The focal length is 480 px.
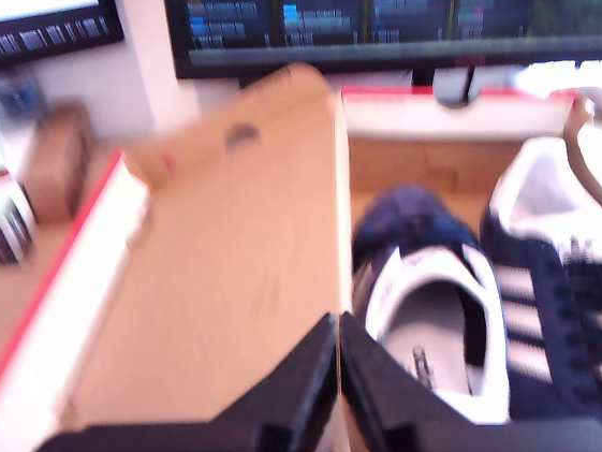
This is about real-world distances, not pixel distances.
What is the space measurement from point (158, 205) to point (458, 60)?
313mm

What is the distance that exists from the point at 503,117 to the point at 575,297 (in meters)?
0.196

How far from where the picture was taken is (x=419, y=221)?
336 mm

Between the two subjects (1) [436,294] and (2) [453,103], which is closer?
(1) [436,294]

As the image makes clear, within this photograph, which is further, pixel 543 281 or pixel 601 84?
pixel 601 84

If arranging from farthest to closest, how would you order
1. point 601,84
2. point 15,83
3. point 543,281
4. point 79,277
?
point 601,84 → point 15,83 → point 79,277 → point 543,281

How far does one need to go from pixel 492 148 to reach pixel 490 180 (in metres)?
0.038

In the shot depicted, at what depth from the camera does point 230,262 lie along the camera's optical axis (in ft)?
1.028

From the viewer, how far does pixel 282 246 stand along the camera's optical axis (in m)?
0.293

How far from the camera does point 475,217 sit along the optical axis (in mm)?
454

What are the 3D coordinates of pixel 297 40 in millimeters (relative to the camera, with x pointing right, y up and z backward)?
(-3, 165, -431)

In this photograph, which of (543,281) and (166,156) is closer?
(543,281)

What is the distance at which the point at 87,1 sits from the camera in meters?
0.436

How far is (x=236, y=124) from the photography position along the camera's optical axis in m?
0.455

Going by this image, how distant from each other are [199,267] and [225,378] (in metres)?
0.104

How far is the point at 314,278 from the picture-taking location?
0.844ft

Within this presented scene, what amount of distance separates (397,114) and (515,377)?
0.239 metres

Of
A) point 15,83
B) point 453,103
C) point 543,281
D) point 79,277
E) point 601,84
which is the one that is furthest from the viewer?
point 601,84

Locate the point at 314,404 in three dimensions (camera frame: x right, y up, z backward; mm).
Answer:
(3, -33, -90)

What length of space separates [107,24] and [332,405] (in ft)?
1.471

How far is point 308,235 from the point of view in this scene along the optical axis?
11.26 inches

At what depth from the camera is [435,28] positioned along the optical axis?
438mm

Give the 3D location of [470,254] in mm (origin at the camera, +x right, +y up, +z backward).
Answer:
(103, -18, -291)
